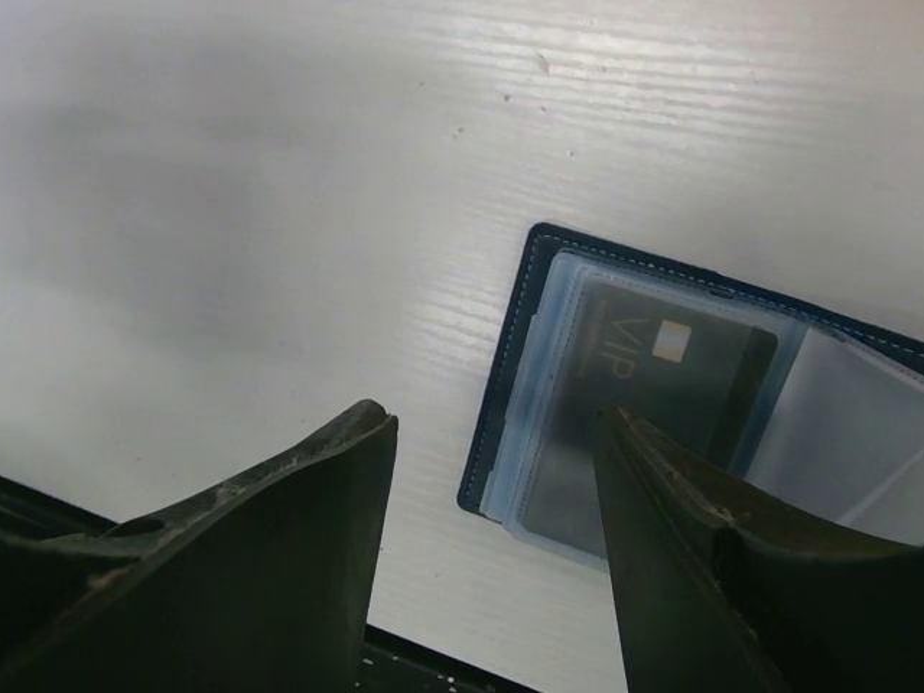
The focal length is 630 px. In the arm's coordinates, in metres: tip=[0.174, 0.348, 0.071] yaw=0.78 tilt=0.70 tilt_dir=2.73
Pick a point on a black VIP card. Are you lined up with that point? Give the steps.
Black VIP card: at (661, 360)
Going straight down, the gripper lands at: (540, 367)
Error right in the picture ≈ 0.037 m
Error up in the picture ≈ 0.006 m
Picture right, in the arm's axes = (cos(yaw), sin(yaw)) = (cos(0.78), sin(0.78)) = (0.711, 0.703)
Picture up, in the arm's axes = (-sin(yaw), cos(yaw)) = (-0.703, 0.711)
Move = error right · picture right + error up · picture up = 0.037 · (0.711, 0.703) + 0.006 · (-0.703, 0.711) = (0.022, 0.030) m
Goal = tip + move = (0.174, 0.348) + (0.022, 0.030) = (0.196, 0.378) m
Length of the move = √(0.022² + 0.030²) = 0.037 m
Lined up (within 0.02 m)? 0.037 ≥ 0.02, so no
